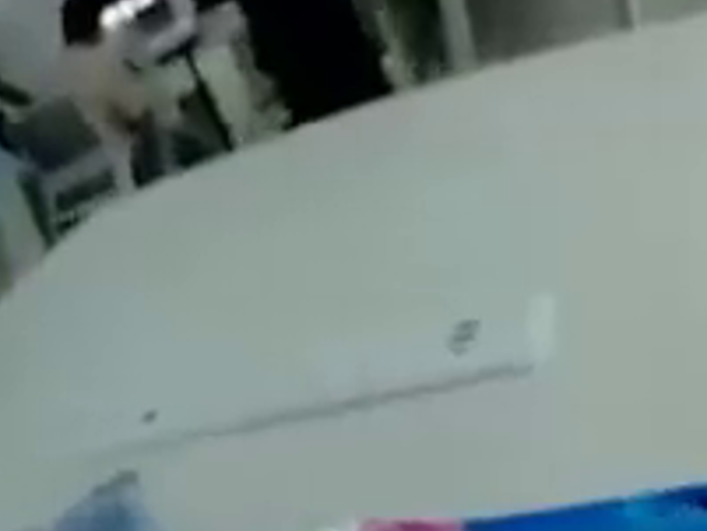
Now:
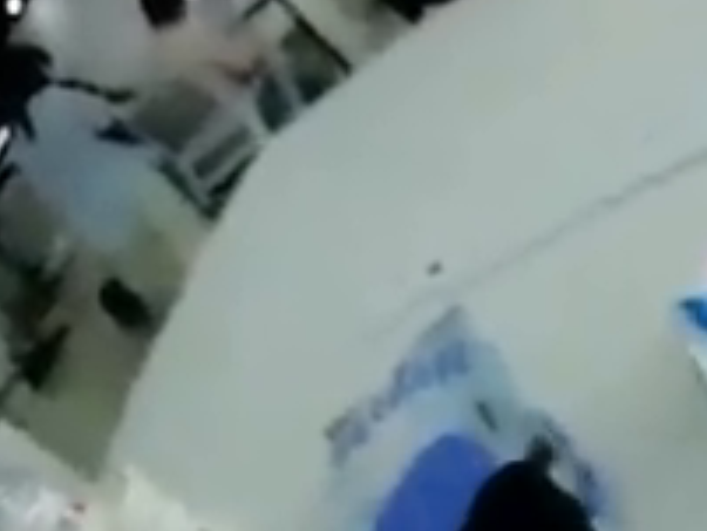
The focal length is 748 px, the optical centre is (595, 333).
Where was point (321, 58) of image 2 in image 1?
[209, 129]
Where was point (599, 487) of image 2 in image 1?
out of view
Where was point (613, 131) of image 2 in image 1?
[357, 329]
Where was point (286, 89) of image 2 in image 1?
[162, 150]
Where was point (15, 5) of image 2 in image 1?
out of view
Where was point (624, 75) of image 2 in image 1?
[397, 267]
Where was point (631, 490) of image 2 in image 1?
out of view
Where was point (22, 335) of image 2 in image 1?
out of view
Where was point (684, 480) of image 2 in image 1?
out of view
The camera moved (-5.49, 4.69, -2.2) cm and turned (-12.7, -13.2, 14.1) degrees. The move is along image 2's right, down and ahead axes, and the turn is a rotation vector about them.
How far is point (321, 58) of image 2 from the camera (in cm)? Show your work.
In image 1: (209, 129)
Lens distortion: too large to triangulate
Estimated depth ≈ 319.6 cm
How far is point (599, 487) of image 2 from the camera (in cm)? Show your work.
In image 1: out of view, so can't triangulate
Estimated depth ≈ 26.3 cm
